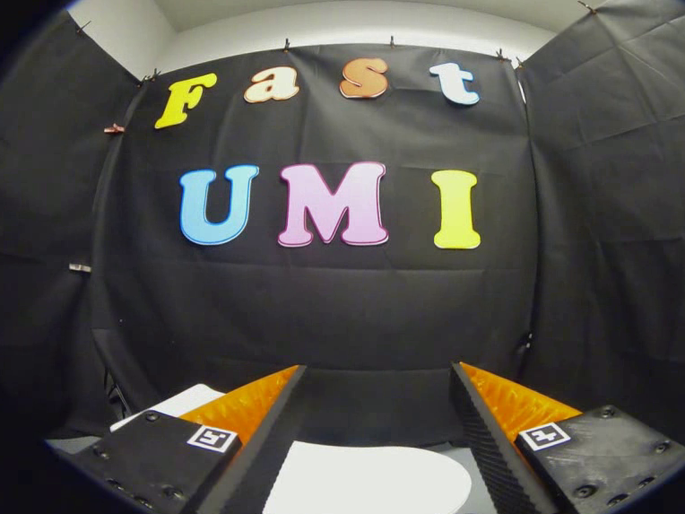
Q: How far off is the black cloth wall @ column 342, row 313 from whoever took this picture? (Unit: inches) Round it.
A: approx. 37 in
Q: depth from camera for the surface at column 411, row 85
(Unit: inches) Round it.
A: approx. 38 in
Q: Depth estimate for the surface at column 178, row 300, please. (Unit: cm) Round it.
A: approx. 97 cm
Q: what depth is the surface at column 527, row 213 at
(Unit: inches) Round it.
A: approx. 36 in
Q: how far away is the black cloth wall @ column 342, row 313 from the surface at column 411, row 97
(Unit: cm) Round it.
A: approx. 99 cm
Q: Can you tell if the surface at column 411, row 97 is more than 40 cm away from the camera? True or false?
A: true
